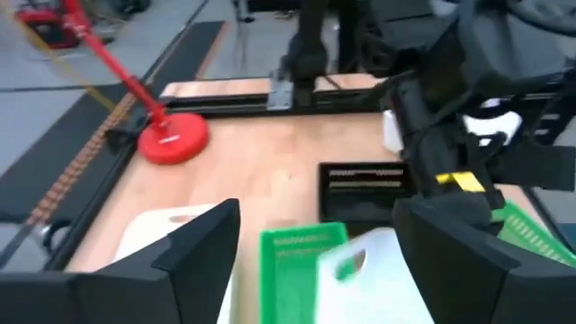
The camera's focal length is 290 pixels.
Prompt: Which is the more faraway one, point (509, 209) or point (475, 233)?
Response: Point (509, 209).

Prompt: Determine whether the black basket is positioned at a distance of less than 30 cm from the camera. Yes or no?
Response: No.

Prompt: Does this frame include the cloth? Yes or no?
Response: No.

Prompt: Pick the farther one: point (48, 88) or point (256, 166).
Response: Point (48, 88).

